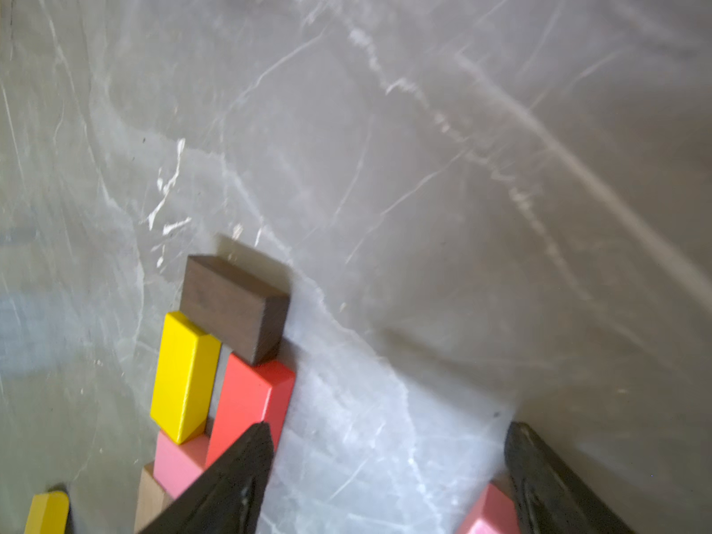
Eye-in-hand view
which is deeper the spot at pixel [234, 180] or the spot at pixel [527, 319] The spot at pixel [234, 180]
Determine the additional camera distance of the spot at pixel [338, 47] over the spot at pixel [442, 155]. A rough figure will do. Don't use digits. Two centimetres
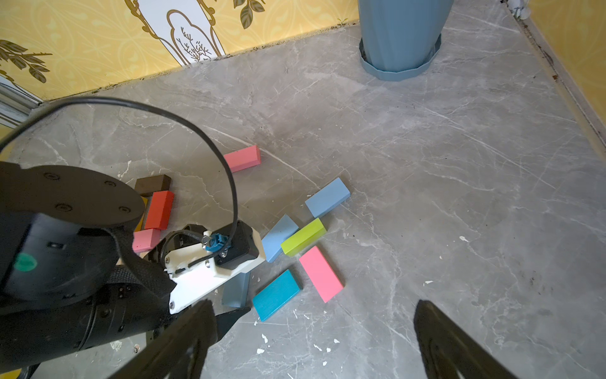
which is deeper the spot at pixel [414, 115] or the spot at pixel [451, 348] The spot at pixel [414, 115]
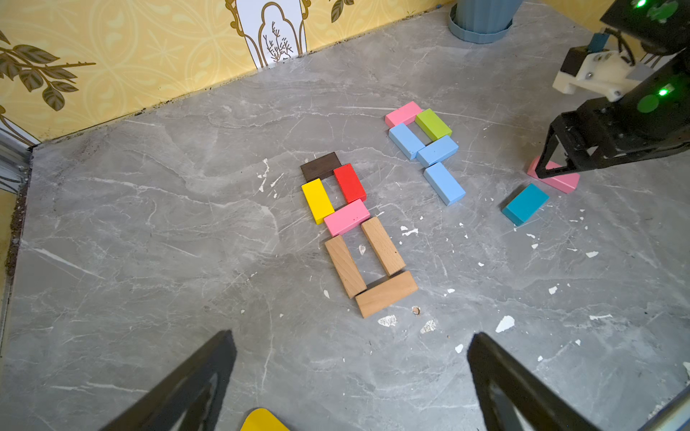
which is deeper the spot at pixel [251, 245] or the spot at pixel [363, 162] The spot at pixel [363, 162]
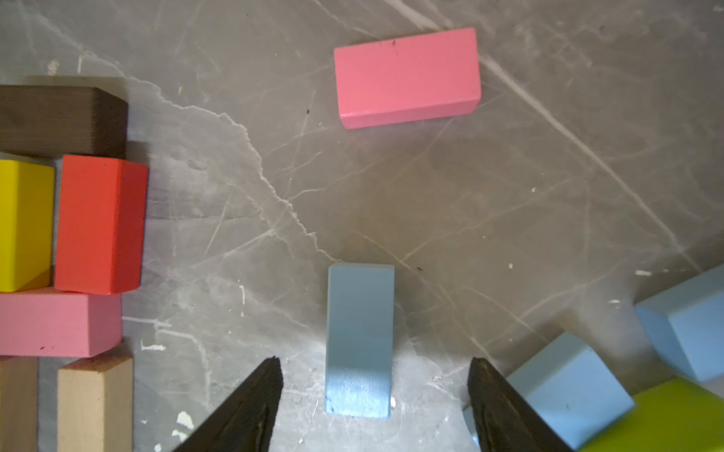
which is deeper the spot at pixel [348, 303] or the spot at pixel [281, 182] The spot at pixel [281, 182]
